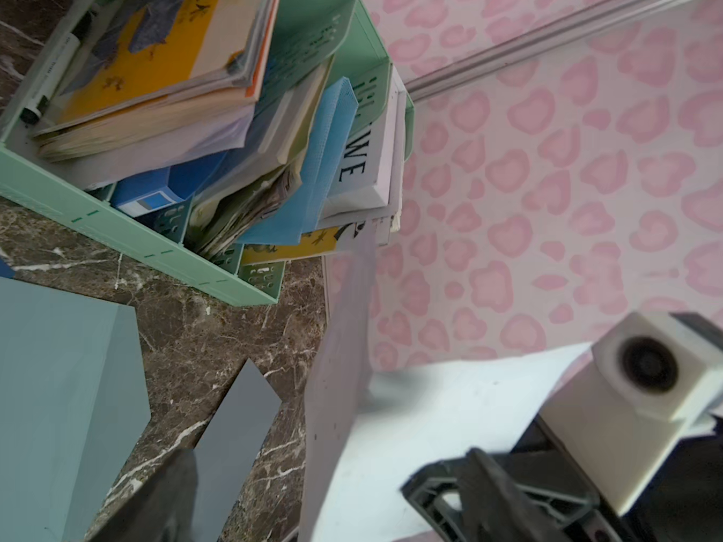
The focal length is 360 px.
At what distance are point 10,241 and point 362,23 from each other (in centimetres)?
41.1

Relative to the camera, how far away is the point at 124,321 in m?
0.39

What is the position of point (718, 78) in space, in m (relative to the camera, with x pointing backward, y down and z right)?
(-0.542, -0.251, 0.490)

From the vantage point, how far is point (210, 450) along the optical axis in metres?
0.47

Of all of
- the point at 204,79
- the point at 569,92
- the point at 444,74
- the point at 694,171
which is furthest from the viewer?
the point at 444,74

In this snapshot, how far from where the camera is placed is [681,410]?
13.8 centimetres

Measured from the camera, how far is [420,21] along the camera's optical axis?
0.55m

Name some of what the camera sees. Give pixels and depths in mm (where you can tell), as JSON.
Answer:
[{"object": "paper", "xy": [410, 432]}, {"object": "book-filled organiser", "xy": [49, 187], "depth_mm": 281}]

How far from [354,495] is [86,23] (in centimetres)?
50.2

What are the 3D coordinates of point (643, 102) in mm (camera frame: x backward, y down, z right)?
(-581, -240, 422)

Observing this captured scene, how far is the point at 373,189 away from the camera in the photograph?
37.8 cm

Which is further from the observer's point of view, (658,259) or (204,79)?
(658,259)

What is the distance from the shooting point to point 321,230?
463 mm

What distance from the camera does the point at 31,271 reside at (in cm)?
32.0

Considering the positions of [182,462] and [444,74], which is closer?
[182,462]

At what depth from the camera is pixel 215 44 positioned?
9.87 inches

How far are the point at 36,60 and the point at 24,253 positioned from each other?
184 mm

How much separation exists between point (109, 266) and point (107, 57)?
0.665 ft
